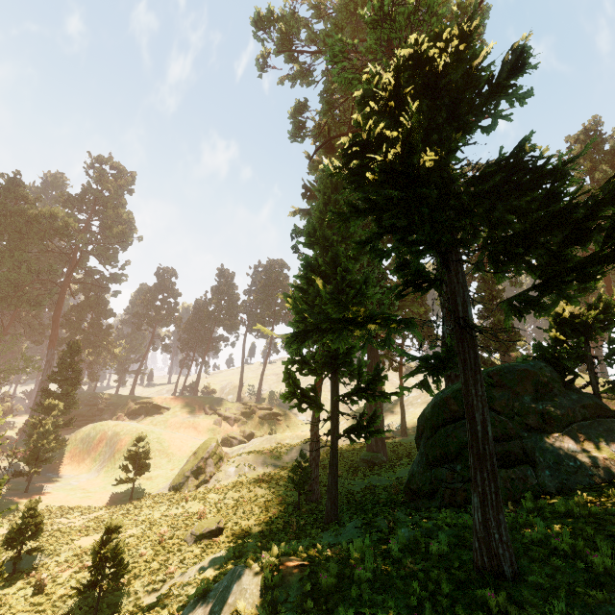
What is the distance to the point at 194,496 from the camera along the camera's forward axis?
2536 cm

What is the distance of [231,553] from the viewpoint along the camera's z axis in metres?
14.4

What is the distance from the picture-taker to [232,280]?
7200 centimetres

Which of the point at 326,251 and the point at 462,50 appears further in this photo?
the point at 326,251

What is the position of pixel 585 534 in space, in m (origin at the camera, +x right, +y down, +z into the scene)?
(6.19, 5.06, 6.85)

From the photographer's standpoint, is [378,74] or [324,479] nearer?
[378,74]

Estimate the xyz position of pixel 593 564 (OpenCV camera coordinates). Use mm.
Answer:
(5509, 4954, 5926)

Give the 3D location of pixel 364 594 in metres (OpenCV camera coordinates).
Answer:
(1.18, 5.92, 6.35)

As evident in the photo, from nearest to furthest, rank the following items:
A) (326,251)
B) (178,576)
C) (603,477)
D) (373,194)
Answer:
1. (373,194)
2. (603,477)
3. (178,576)
4. (326,251)

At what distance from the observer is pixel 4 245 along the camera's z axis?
51.8 metres

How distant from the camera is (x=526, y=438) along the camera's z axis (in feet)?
40.9

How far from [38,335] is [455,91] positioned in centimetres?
7702

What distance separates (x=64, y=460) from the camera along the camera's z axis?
133 feet

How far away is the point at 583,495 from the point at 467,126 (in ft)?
38.8

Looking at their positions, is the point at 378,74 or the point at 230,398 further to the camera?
the point at 230,398

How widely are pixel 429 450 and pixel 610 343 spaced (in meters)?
9.20

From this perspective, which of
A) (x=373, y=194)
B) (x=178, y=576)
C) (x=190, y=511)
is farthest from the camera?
(x=190, y=511)

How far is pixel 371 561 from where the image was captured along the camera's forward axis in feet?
23.0

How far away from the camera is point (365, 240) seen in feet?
25.7

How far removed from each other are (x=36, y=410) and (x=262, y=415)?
33272mm

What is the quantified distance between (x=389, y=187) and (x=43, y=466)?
5307 cm

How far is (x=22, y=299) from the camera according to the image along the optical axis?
5275 centimetres

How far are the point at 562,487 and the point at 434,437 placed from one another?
507 cm
